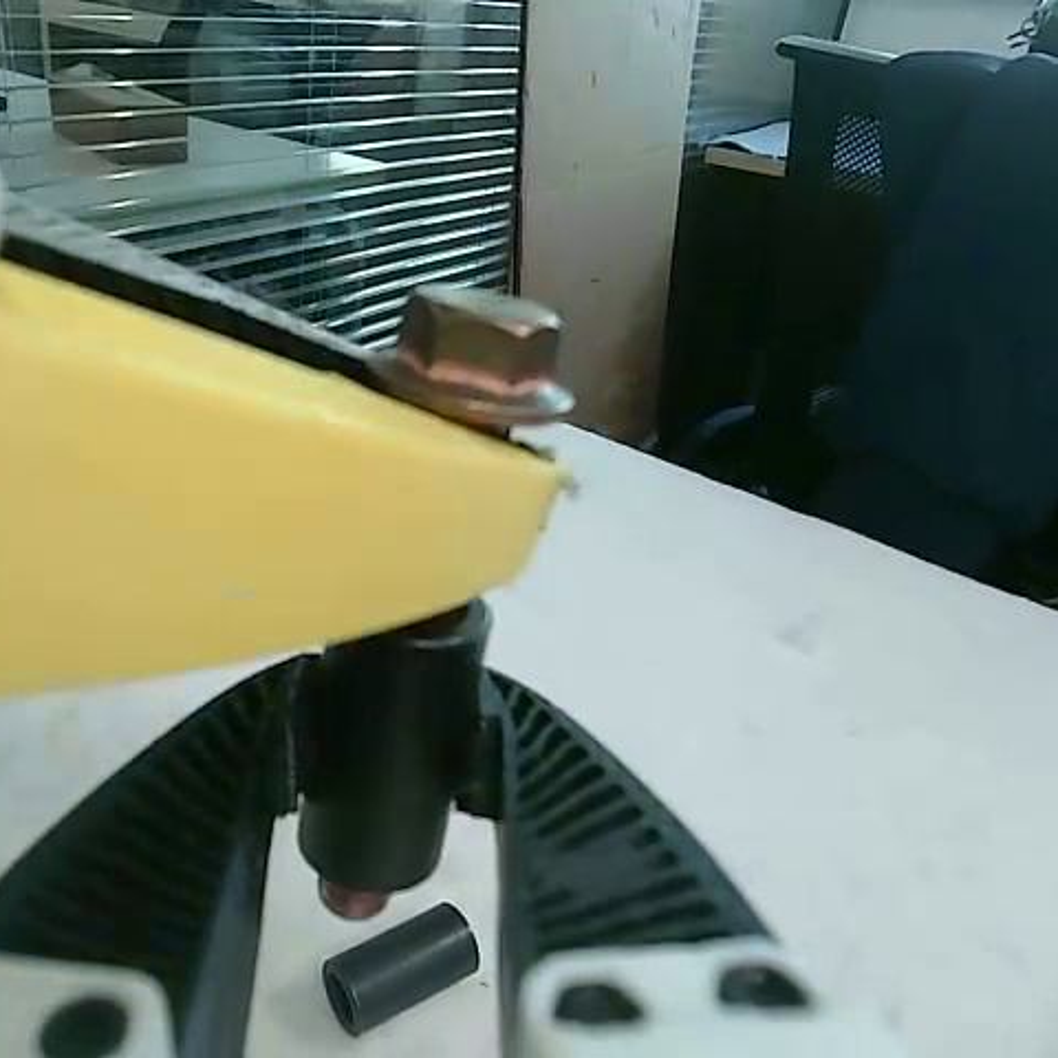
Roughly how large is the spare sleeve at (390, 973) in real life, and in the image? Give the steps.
Physical size ~ 3.8 cm
Opposite edges: (329, 1004), (473, 932)
Size in the image = sqrt((473 - 329)**2 + (1004 - 932)**2) = 161 px
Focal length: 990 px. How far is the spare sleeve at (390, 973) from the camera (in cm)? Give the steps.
Distance from the camera = focal length * physical size / size in the image = 990 * 3.8 / 161 = 23.4 cm
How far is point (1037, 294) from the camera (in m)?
0.505
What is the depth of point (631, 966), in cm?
7.9
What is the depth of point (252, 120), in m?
1.211
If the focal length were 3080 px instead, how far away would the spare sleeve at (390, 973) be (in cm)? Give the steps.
Distance from the camera = focal length * physical size / size in the image = 3080 * 3.8 / 161 = 72.7 cm
